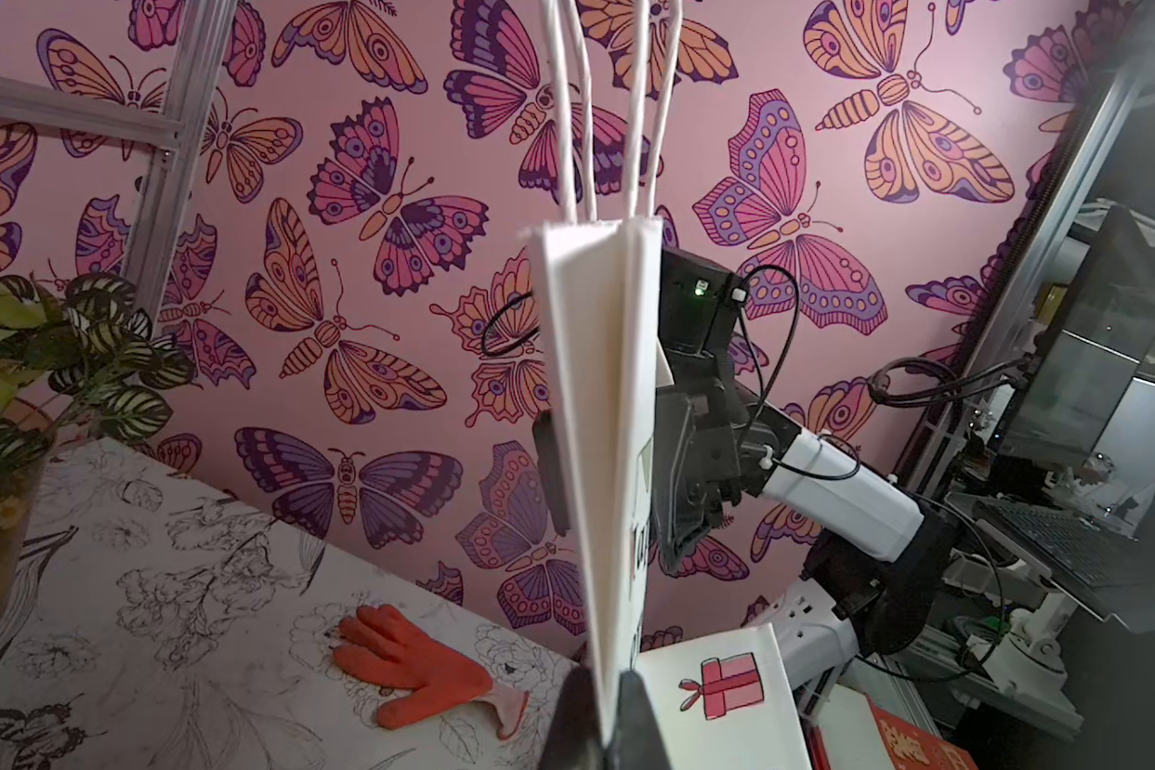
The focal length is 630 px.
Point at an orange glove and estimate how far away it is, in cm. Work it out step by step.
Pixel: (391, 654)
Opposite edges: (394, 728), (447, 646)
Span in pixels = sqrt((447 - 394)^2 + (728 - 646)^2) = 98 px
Real span: about 9.7 cm
Depth = focal length * real span / span in pixels = 630 * 9.7 / 98 = 62.4 cm
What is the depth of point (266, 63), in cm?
78.2
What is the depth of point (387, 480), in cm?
84.5
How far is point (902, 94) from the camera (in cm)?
69.9
